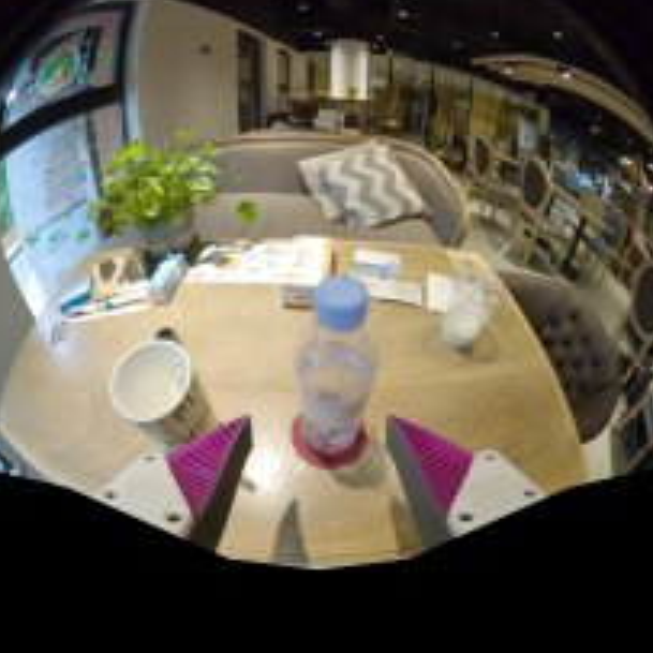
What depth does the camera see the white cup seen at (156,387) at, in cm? about 25.4 centimeters
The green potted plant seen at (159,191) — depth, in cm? about 41.3 centimeters
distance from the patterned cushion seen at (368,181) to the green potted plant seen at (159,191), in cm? about 96.0 centimeters
